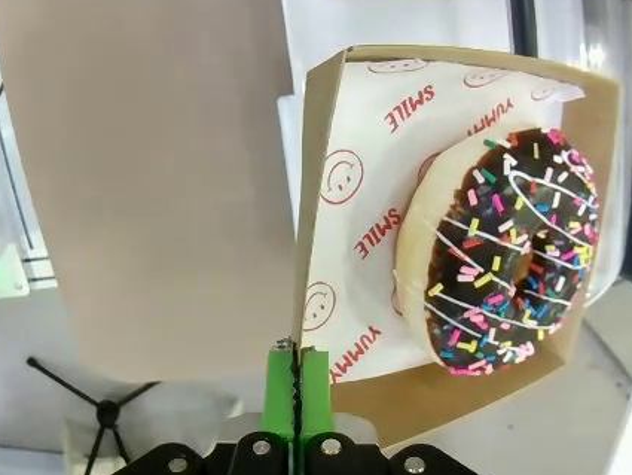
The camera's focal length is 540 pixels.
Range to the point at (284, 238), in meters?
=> 0.519 meters
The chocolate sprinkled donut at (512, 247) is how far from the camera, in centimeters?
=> 17.4 centimeters
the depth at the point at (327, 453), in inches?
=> 4.0 inches
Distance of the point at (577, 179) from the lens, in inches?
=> 7.0 inches
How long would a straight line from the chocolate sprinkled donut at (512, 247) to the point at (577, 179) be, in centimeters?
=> 3.7 centimeters
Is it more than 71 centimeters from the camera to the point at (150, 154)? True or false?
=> False
